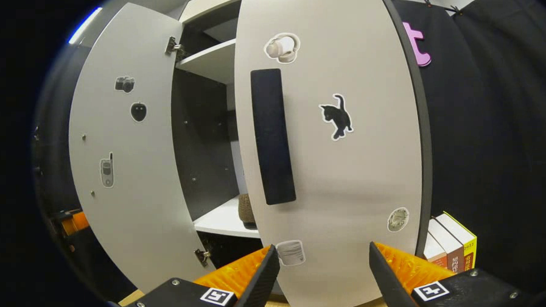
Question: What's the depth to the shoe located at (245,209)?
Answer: About 394mm.

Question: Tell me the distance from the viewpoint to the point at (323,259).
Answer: It's about 251mm away.

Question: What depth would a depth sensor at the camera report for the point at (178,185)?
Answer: Roughly 423mm.

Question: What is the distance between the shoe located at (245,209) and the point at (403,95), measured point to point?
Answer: ~377mm

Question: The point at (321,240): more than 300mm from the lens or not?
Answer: No.

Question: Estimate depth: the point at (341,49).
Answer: 219mm or so.

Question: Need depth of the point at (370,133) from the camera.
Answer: That's 226mm.

